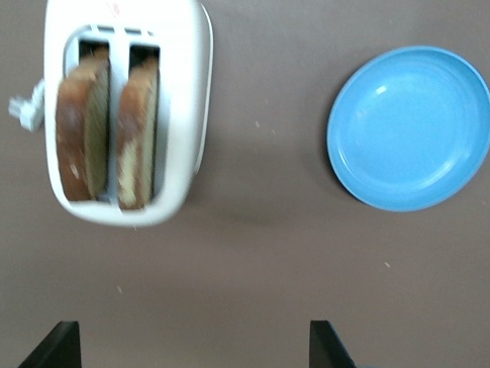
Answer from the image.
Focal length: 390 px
After a horizontal flip of this frame, like a selfie preview, where would the blue plate @ [411, 123] appear: right or left? Format: JSON
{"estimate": "left"}
To bring the slice @ [83, 93] within the gripper's grasp, should the gripper travel toward the camera image's right side? Format: JSON
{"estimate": "no"}
Should a hand pushing the slice @ [83, 93] toward the gripper rest on its left side, camera's view? Format: JSON
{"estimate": "yes"}
